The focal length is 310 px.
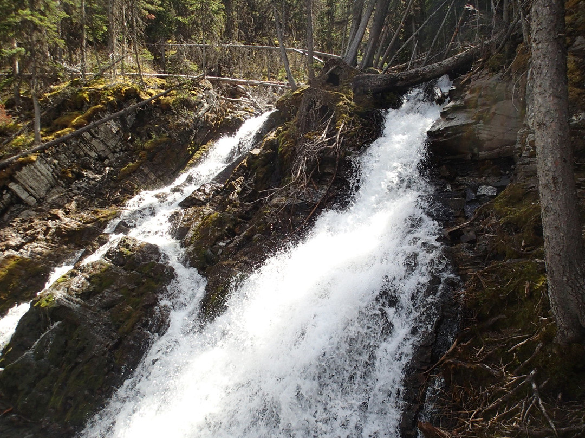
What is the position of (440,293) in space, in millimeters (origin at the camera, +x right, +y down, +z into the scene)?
(2682, 1348, 5586)

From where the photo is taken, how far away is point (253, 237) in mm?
9070

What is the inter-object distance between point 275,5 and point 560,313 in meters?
15.2

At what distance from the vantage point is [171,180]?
14.4 meters

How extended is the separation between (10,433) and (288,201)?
8.31m

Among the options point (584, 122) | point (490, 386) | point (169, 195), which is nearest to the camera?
point (490, 386)

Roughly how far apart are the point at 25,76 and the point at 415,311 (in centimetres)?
1718

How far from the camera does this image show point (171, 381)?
6750mm

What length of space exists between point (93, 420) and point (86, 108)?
1247 cm

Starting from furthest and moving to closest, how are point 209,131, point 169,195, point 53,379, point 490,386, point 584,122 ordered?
point 209,131
point 169,195
point 53,379
point 584,122
point 490,386

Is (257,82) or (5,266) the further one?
(257,82)

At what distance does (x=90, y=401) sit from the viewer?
692cm

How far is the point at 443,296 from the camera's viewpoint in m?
5.53

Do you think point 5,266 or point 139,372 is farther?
point 5,266

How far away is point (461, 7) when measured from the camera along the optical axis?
14.4 meters

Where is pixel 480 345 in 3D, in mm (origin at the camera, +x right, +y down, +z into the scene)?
(2756, 1849, 4531)

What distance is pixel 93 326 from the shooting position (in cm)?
763

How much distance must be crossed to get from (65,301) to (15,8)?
467 inches

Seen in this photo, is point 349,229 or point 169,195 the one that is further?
point 169,195

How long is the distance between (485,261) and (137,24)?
2030 centimetres

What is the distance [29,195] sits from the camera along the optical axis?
1143cm

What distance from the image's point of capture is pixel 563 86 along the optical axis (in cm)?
335

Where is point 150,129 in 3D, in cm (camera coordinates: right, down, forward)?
(-678, -426, 1477)
